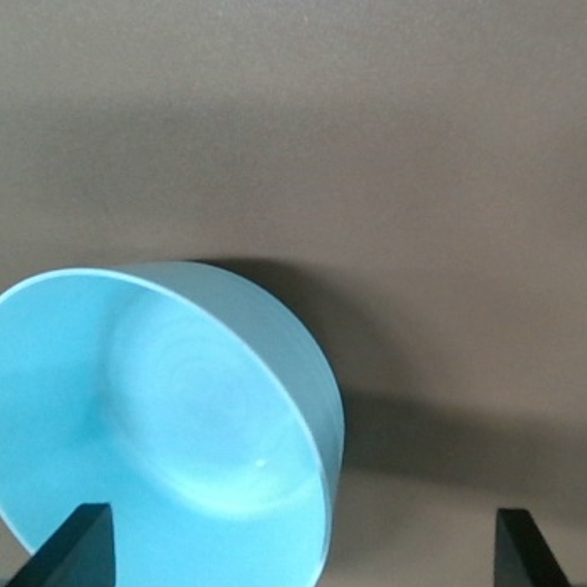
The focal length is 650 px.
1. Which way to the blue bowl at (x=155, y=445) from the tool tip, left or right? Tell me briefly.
The blue bowl at (x=155, y=445) lies to the gripper's left.
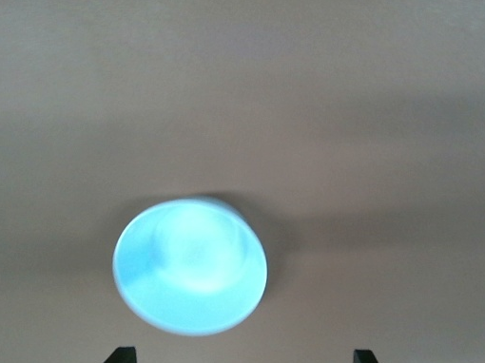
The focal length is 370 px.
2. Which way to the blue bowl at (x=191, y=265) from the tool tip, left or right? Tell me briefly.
The blue bowl at (x=191, y=265) lies to the gripper's left.
